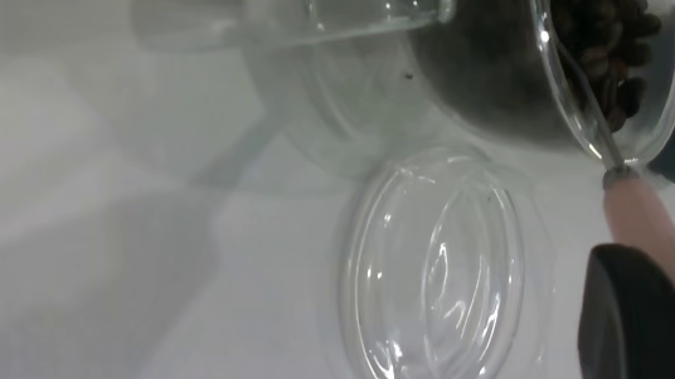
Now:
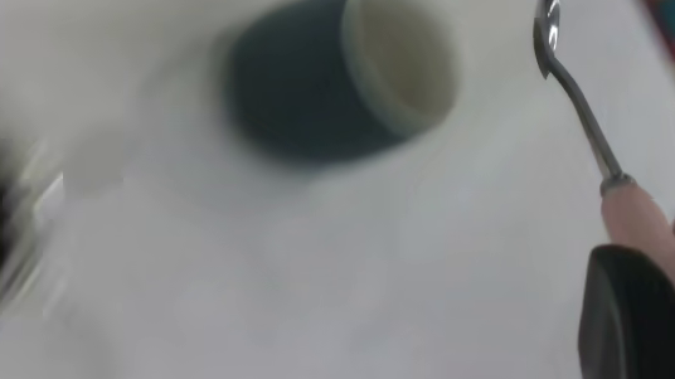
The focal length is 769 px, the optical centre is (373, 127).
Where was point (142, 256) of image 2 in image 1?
[543, 188]
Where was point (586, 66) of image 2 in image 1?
out of view
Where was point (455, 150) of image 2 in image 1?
out of view
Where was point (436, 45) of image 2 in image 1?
out of view
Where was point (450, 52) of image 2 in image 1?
out of view
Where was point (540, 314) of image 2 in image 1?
out of view
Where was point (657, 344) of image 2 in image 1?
on the gripper
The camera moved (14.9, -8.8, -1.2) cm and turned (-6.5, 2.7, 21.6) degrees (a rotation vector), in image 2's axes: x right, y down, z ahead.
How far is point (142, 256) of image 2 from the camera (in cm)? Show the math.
In image 1: (543, 188)
Lens distortion: small
Corrected for the turn = (543, 188) rotated by (6.5, -2.7, -21.6) degrees = (501, 43)
Disparity in x = 501 - 142 = 359 px
Pixels from centre = 501 - 373 = 128 px
Depth = (focal length * move right - pixels from centre * move ahead) / disparity = (769 * 14.9 - 128 * (-1.2)) / 359 = (11458.1 - (-153.6)) / 359 = 11611.7 / 359 = 32.3 cm
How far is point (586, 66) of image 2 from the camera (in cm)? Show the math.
In image 1: out of view, so can't triangulate
Estimated depth: about 69.2 cm
